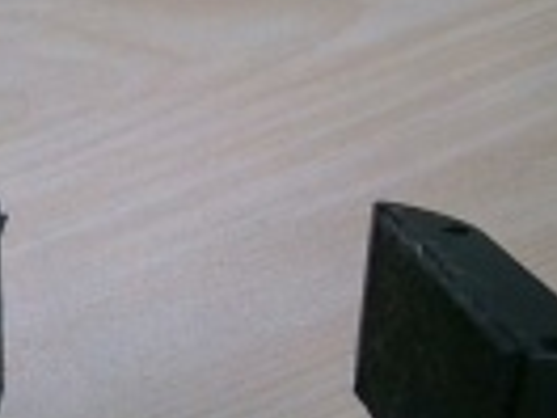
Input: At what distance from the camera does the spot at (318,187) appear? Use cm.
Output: 20.3 cm.
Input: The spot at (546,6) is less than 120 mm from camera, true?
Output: Nope.
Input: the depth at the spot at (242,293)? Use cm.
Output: 18.1 cm.
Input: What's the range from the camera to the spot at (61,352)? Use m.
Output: 0.160 m.
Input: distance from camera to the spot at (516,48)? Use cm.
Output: 25.4 cm.
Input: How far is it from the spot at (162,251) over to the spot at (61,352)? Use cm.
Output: 3.1 cm.
